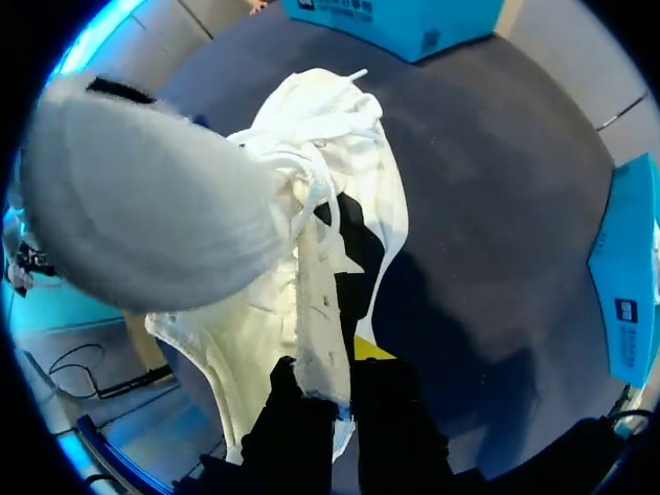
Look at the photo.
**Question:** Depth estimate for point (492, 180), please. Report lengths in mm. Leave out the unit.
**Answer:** 201

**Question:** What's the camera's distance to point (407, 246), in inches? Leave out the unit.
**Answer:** 8.6

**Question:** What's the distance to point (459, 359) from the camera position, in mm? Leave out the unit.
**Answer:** 195

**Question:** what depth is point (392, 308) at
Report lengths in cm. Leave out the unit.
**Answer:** 21.7

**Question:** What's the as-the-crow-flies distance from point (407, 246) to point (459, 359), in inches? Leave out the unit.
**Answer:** 5.8

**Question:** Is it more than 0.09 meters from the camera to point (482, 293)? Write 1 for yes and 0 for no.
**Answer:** 1

